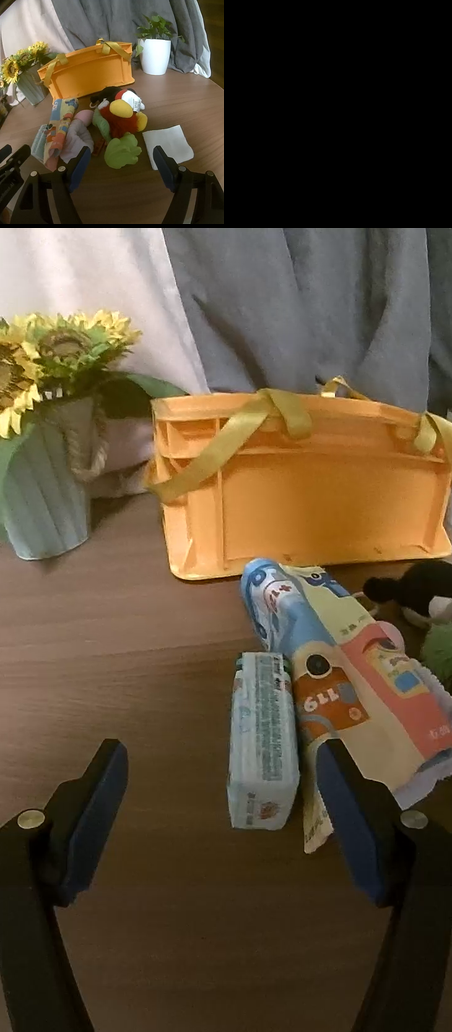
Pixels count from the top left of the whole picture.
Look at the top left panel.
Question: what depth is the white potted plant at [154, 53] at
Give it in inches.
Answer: 12.8 in

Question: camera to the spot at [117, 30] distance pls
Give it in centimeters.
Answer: 36.8 cm

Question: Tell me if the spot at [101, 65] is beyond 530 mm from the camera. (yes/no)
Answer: no

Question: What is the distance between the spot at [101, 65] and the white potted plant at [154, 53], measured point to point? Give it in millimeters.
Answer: 207 mm

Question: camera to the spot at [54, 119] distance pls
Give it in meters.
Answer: 0.192 m

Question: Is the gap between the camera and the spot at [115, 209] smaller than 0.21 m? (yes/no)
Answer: yes

